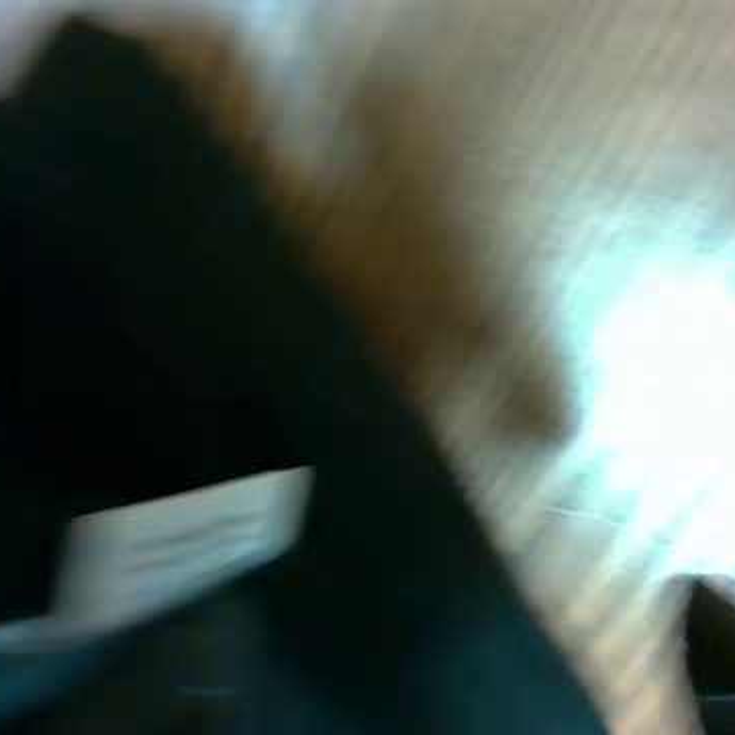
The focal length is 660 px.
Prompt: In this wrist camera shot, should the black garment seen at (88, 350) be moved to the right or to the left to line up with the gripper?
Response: right

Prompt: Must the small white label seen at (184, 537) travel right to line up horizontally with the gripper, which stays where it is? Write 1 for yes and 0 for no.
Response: 1

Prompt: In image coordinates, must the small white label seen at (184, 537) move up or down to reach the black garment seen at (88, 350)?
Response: up

